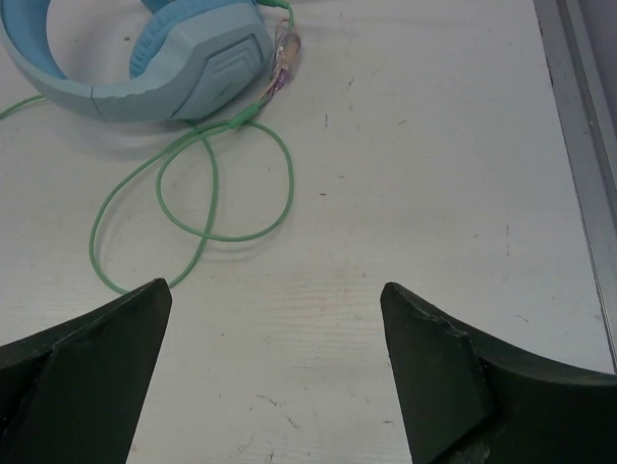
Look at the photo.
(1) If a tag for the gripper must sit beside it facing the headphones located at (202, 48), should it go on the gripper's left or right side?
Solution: left
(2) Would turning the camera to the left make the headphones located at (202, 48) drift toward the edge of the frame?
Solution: no
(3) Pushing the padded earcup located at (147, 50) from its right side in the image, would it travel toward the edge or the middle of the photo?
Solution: the edge
